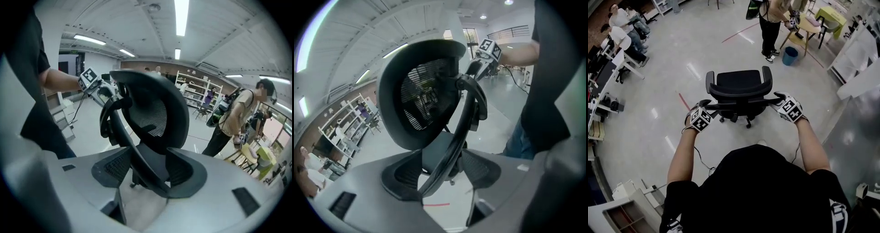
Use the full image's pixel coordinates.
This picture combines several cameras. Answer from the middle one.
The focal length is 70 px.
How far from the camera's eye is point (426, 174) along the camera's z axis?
0.559 meters

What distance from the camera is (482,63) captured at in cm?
22.9

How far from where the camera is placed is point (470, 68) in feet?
0.905

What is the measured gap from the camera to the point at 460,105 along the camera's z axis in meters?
2.148

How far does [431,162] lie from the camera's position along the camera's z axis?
2.101ft

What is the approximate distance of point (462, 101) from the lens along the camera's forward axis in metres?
2.274

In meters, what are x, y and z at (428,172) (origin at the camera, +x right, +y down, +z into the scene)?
(-0.123, 0.579, 0.579)

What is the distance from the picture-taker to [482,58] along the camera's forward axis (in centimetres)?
22.9

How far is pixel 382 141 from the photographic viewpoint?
188.7 centimetres

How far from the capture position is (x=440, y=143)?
74.9 centimetres

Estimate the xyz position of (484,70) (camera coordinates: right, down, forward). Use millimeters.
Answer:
(177, -187, 222)

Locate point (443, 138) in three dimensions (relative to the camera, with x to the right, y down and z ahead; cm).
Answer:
(3.0, 26.2, 79.2)
